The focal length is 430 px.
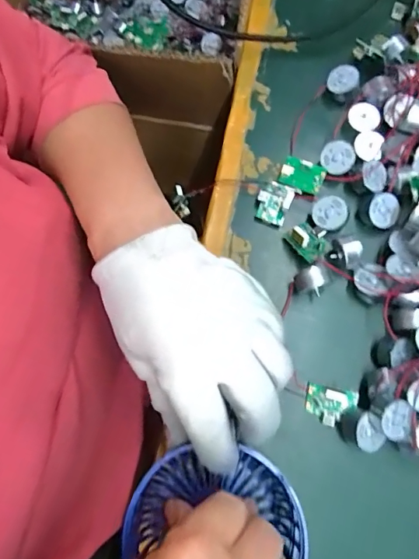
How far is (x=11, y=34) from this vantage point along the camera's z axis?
0.248 meters

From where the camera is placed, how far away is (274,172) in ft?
1.050

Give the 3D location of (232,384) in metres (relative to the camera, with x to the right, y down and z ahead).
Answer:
(0.010, 0.047, 0.199)

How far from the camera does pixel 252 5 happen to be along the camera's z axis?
0.353 metres

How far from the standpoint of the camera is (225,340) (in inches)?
8.00

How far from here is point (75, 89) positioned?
285 millimetres

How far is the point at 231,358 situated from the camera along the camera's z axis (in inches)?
7.93

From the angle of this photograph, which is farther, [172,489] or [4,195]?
[172,489]

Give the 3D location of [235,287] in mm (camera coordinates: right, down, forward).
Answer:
(13, 4, 213)

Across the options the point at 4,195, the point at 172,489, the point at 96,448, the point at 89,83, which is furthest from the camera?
the point at 96,448

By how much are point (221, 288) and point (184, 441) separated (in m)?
0.082

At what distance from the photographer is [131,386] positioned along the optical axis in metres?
0.340

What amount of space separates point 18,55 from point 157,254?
0.154m

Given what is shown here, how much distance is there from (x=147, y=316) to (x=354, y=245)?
153 mm

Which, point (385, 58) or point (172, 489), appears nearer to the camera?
point (172, 489)

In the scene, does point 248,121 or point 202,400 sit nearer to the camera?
point 202,400

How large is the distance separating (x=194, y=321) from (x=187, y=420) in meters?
0.045

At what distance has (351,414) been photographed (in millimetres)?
274

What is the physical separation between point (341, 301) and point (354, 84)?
0.165 meters

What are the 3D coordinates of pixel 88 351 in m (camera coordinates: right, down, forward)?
(-0.083, 0.049, 0.298)

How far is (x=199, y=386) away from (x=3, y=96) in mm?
193

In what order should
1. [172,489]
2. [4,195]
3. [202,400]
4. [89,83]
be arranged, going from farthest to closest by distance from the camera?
[89,83] → [172,489] → [4,195] → [202,400]

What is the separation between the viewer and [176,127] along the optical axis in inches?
18.28
